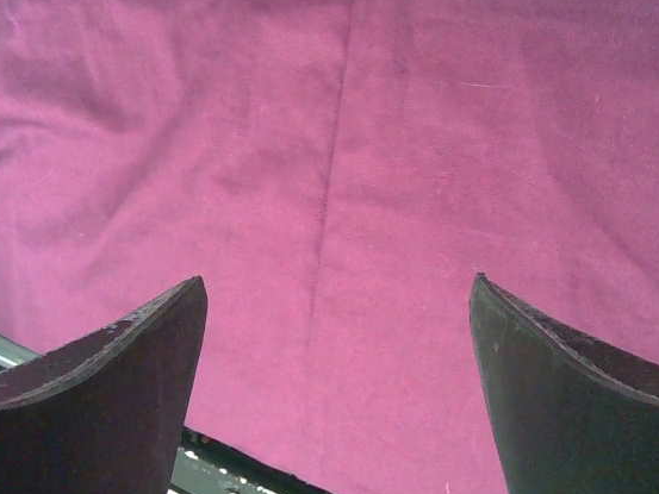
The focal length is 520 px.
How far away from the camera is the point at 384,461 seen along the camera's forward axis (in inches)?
12.75

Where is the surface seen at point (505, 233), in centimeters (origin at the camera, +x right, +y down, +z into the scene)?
(8.8, -0.7, 25.4)

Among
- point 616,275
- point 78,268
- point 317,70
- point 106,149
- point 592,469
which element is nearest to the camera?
point 592,469

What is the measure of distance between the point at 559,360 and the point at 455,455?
238 millimetres

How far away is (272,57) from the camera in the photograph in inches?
11.16

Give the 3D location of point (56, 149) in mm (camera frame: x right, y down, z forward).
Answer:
(-201, -72, 379)

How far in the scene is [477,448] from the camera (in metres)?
0.293

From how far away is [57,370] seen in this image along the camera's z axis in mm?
84

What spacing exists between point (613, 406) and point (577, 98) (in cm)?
19.0

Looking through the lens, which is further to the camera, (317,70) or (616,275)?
(317,70)

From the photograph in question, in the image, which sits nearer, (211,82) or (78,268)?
(211,82)

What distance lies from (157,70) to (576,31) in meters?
0.239

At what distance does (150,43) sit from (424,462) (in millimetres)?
307

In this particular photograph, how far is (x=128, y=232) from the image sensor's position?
369 mm

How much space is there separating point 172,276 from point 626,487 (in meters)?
0.329

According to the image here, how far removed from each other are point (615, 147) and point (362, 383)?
7.50 inches

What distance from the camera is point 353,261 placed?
29.6 cm

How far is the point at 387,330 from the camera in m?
0.298

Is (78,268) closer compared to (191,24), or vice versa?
(191,24)

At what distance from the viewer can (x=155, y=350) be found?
0.109 m

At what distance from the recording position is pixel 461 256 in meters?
0.267

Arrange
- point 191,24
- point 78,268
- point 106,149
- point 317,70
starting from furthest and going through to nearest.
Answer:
point 78,268 → point 106,149 → point 191,24 → point 317,70

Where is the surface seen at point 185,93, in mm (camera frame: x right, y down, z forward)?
(-89, -95, 316)
